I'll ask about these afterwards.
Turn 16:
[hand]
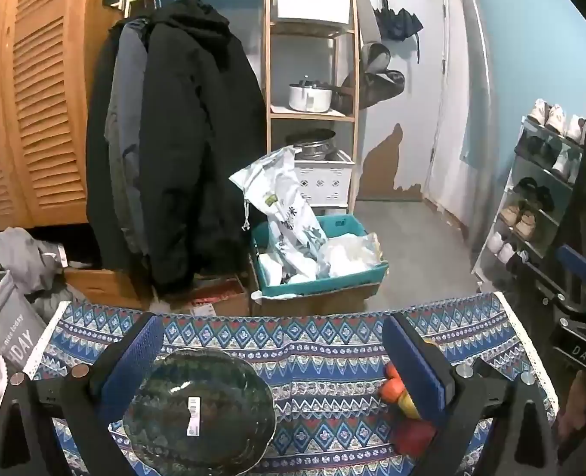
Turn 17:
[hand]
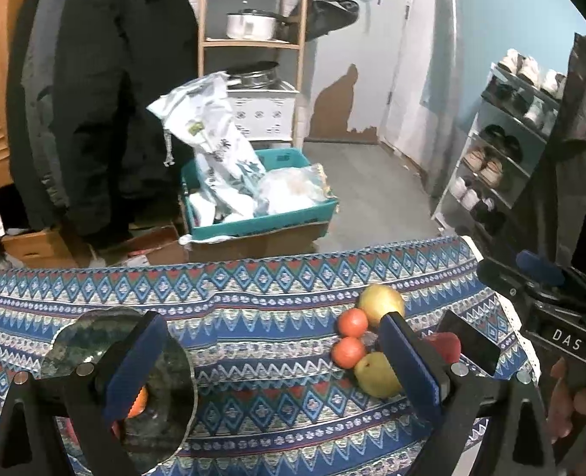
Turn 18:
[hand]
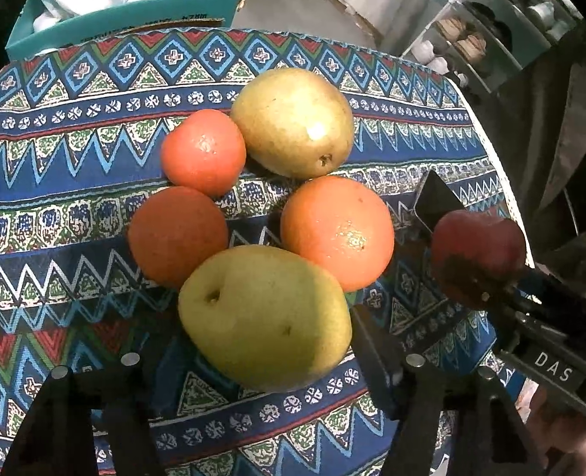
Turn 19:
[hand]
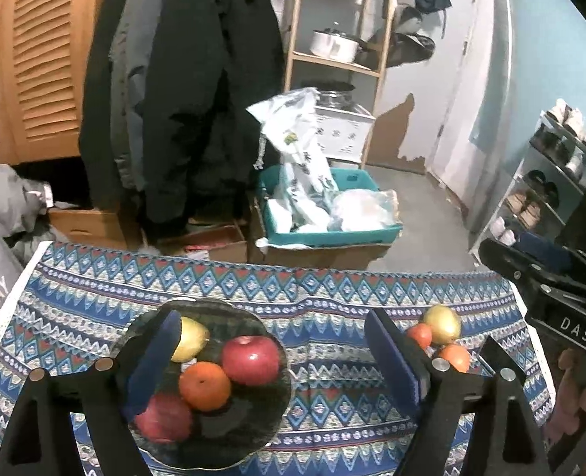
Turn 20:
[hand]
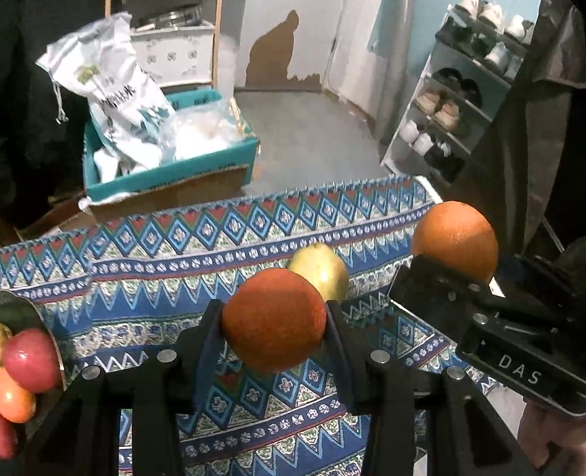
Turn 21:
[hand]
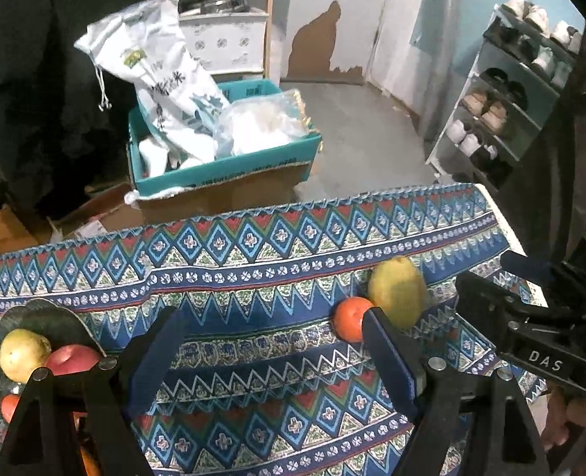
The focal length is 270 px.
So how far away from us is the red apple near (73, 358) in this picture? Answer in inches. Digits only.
6.0
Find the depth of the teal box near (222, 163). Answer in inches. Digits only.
16.2
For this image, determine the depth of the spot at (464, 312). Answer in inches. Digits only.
11.9
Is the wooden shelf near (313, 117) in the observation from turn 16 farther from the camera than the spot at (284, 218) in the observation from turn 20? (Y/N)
Y.
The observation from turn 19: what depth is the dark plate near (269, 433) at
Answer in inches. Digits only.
9.6
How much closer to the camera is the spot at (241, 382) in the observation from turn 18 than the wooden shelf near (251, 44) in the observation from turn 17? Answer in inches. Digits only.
19.6
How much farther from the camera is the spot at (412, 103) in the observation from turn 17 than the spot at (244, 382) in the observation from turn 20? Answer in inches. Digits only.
50.1
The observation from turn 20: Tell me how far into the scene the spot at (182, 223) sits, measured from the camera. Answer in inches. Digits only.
12.4
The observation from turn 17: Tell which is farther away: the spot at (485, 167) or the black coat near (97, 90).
spot at (485, 167)
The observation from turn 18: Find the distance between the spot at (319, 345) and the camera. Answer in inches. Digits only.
3.3
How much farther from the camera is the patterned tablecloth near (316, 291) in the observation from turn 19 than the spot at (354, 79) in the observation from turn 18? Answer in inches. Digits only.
7.6
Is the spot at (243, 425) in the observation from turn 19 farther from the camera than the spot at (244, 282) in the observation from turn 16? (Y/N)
N.
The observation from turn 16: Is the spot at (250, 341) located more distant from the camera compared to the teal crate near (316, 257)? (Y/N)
N.
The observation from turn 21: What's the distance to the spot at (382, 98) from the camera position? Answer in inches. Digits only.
59.6
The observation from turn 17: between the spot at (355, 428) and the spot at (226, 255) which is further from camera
spot at (226, 255)
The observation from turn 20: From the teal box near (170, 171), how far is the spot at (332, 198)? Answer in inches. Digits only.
11.3
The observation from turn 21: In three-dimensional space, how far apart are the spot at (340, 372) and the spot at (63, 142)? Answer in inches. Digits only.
25.5
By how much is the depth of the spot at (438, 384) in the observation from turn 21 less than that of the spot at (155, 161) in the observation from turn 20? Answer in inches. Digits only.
15.2
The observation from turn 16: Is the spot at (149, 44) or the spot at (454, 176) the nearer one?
spot at (149, 44)
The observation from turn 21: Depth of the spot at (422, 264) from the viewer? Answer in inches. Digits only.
13.6
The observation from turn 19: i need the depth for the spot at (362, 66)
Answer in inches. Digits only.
29.9
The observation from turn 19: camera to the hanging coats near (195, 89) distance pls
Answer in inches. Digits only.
17.3
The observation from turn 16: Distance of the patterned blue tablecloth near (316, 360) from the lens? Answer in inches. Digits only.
16.9
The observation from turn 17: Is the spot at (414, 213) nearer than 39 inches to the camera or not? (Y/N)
N.
